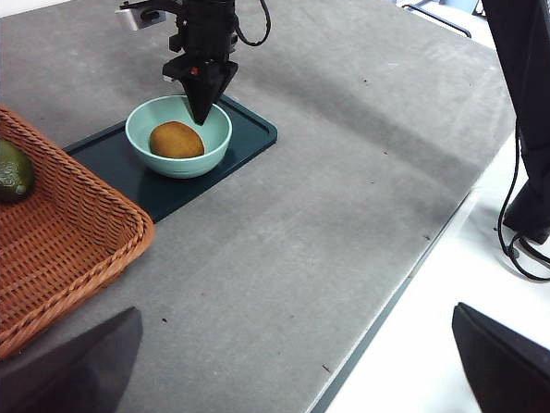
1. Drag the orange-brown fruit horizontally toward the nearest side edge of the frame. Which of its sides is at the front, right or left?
Left
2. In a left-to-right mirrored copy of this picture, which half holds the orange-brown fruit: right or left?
Right
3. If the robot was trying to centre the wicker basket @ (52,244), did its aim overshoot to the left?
No
